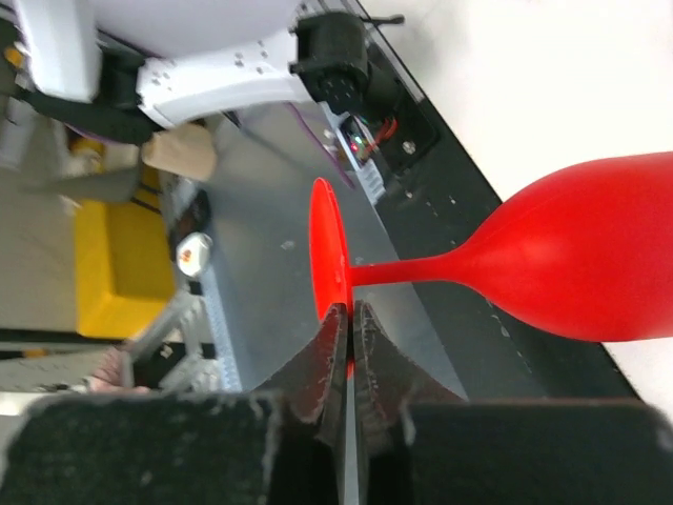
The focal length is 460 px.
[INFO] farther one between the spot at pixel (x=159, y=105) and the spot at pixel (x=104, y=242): the spot at pixel (x=104, y=242)
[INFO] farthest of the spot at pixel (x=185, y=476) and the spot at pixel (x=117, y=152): the spot at pixel (x=117, y=152)
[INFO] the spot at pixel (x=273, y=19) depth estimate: 777 millimeters
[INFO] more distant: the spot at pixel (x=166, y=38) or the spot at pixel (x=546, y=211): the spot at pixel (x=166, y=38)
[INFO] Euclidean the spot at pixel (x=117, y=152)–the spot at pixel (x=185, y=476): 2742 millimeters
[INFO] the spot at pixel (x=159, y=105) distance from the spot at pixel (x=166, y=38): 306 millimeters
